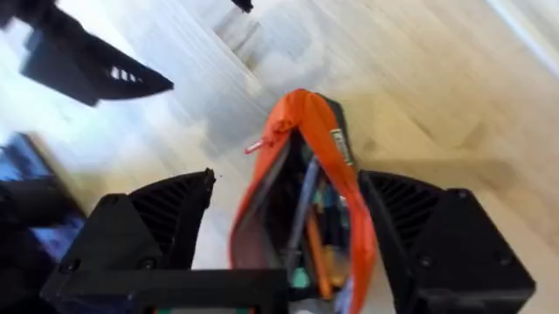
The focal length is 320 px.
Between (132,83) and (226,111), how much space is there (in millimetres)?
131

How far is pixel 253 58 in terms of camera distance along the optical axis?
37.6 cm

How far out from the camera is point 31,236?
423mm

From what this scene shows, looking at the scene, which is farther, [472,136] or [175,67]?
[175,67]

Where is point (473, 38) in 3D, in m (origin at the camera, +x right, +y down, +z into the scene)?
(0.195, -0.117, 0.327)

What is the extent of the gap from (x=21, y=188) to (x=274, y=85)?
1.099 ft

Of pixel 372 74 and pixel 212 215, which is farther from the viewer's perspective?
pixel 212 215

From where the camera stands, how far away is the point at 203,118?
0.387 metres

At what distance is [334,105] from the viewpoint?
34.1cm

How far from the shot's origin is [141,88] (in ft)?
0.879

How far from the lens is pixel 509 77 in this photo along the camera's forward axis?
1.041 ft

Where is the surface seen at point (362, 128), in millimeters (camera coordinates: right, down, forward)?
(85, -26, 345)

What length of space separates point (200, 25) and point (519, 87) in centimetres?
35.5

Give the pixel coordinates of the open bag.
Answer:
(350, 201)

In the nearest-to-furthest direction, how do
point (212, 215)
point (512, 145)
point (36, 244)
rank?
point (512, 145), point (212, 215), point (36, 244)

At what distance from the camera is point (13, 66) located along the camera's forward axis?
0.453m

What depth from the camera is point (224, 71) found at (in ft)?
1.256
